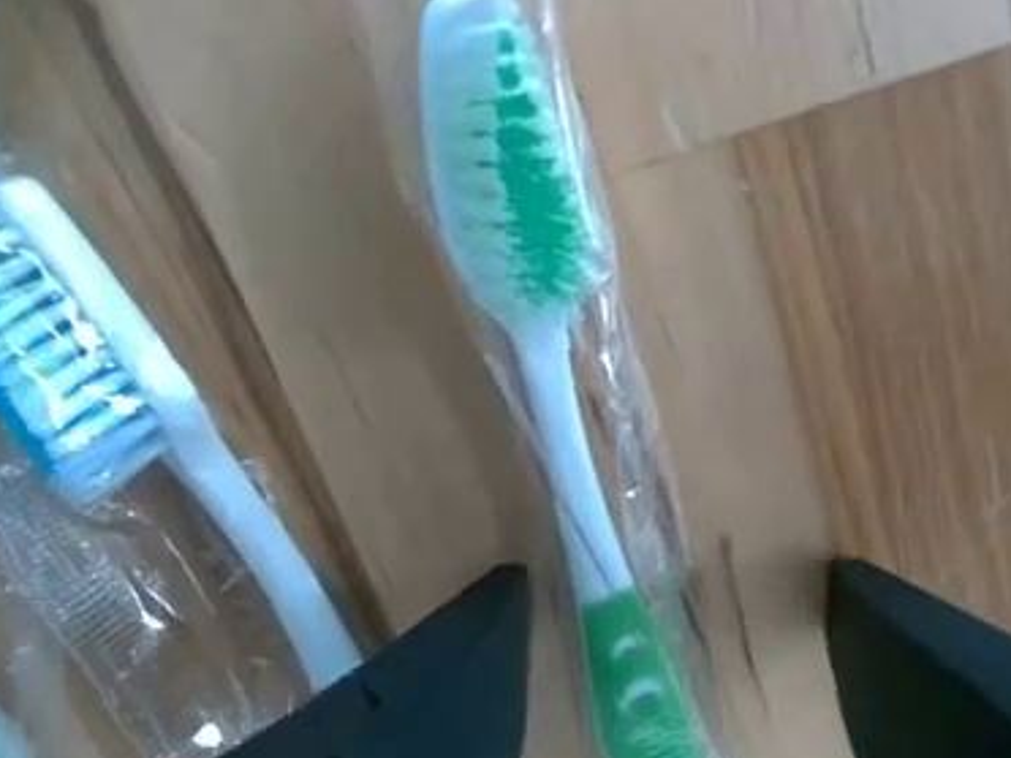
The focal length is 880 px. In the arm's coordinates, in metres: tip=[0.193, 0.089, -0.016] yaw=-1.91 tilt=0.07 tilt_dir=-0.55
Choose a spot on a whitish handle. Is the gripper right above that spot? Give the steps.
Whitish handle: at (601, 577)
Going straight down, the gripper lands at: (696, 589)
Error right in the picture ≈ -0.012 m
Error up in the picture ≈ 0.006 m
Picture right, in the arm's axes = (cos(yaw), sin(yaw)) = (cos(-1.91), sin(-1.91)) = (-0.333, -0.943)
Picture up, in the arm's axes = (-sin(yaw), cos(yaw)) = (0.943, -0.333)
Move = error right · picture right + error up · picture up = -0.012 · (-0.333, -0.943) + 0.006 · (0.943, -0.333) = (0.010, 0.009) m
New position = tip + move = (0.193, 0.089) + (0.010, 0.009) = (0.203, 0.098) m
Distance to move = √(0.010² + 0.009²) = 0.013 m
Lined up (within 0.02 m)? 0.013 < 0.02, so yes
